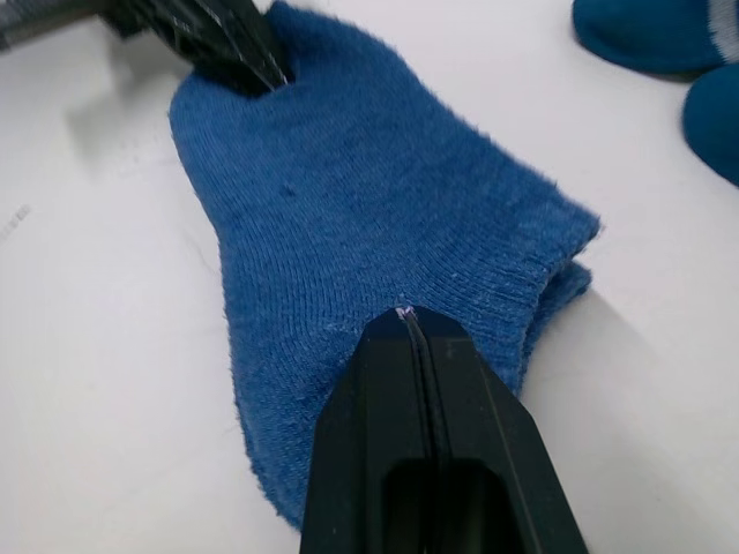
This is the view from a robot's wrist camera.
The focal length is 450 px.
Question: Work out how far the spot at pixel <422, 405> is from the camera's viewpoint. [millimeters] Return JSON.
Answer: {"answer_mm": 66}

Question: Please verify whether the lens is less than 200 mm from the spot at pixel <154, 401>. Return JSON.
Answer: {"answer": true}

Question: I'd like the distance from the camera to the spot at pixel <456, 374>. [millimeters] Return JSON.
Answer: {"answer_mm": 70}

Question: Calculate the distance from the spot at pixel <422, 405> to the spot at pixel <667, 428>. [millimeters] Return JSON.
Answer: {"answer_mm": 65}

